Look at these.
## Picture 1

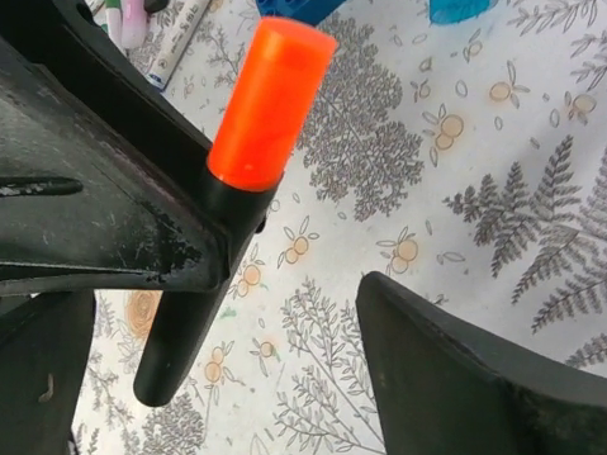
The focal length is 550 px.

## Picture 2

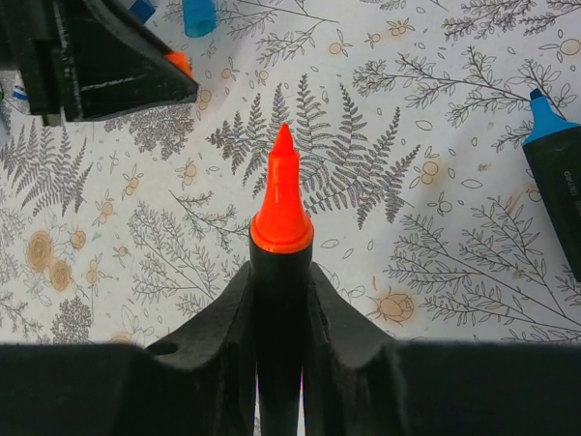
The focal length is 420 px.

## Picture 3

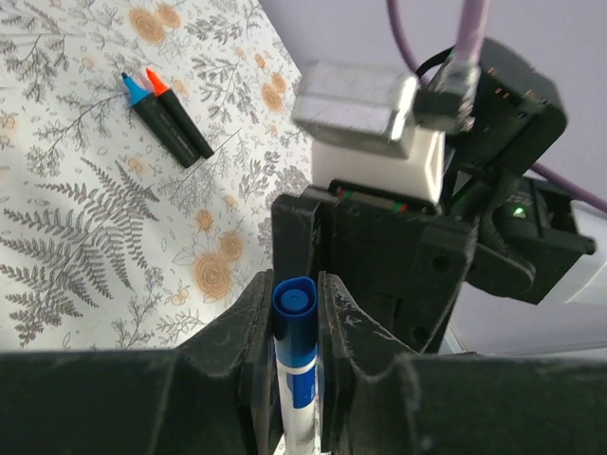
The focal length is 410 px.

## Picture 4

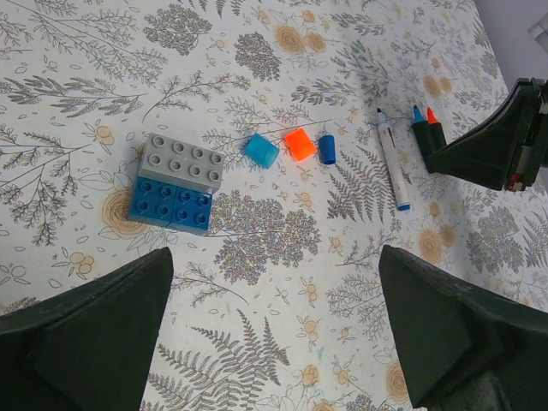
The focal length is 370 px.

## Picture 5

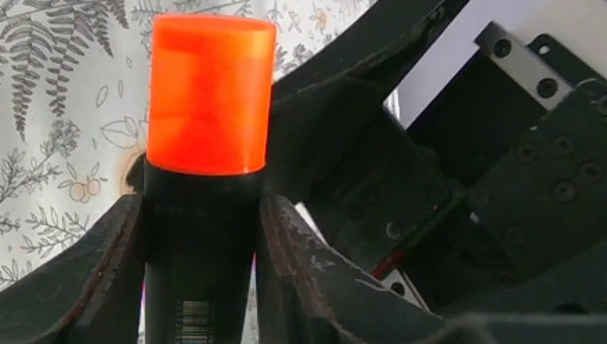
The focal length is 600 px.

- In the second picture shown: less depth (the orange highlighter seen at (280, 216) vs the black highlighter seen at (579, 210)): orange highlighter
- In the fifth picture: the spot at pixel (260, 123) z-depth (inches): 5.1
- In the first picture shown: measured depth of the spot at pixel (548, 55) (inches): 9.5
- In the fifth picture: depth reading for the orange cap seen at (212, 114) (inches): 4.8
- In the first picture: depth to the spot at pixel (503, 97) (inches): 9.8
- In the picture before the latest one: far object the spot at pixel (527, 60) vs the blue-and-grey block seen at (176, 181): spot at pixel (527, 60)
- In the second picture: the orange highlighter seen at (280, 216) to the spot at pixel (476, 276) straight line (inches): 6.6
